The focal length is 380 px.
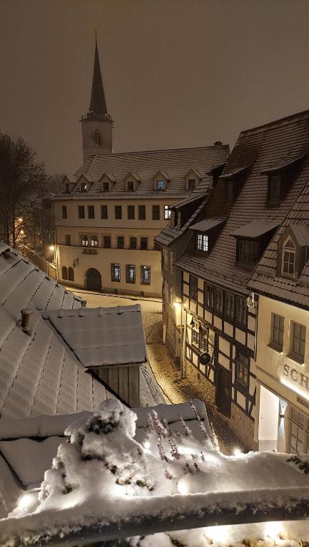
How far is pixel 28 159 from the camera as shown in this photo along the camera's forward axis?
34094mm

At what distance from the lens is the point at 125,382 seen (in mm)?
8523

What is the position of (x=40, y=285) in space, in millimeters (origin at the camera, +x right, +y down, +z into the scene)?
(-3642, 398, 12047)

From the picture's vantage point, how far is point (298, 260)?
10.7 m

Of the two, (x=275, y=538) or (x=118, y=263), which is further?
(x=118, y=263)

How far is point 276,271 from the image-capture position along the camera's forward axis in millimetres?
11664

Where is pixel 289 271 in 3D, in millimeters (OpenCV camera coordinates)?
(3981, -53, 11148)

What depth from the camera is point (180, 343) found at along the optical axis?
20.1m

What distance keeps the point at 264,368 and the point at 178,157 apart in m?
26.5

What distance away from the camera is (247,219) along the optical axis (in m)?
15.4

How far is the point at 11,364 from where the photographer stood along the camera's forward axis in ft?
21.1

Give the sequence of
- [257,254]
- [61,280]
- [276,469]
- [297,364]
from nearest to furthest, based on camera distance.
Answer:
[276,469], [297,364], [257,254], [61,280]

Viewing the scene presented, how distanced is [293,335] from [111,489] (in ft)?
32.3

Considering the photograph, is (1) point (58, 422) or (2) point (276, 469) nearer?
(2) point (276, 469)

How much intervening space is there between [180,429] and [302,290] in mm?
6899

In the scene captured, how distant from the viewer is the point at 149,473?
2701 mm

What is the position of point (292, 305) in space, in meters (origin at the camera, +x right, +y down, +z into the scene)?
(3.85, 0.89, 10.57)

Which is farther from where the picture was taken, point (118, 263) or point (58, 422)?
point (118, 263)

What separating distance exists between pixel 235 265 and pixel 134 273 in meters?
21.5

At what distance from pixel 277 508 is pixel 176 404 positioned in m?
3.31

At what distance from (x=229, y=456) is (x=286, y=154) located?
46.6 feet

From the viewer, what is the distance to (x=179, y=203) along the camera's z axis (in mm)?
21734

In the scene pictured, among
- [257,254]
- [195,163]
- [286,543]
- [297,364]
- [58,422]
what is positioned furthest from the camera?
[195,163]
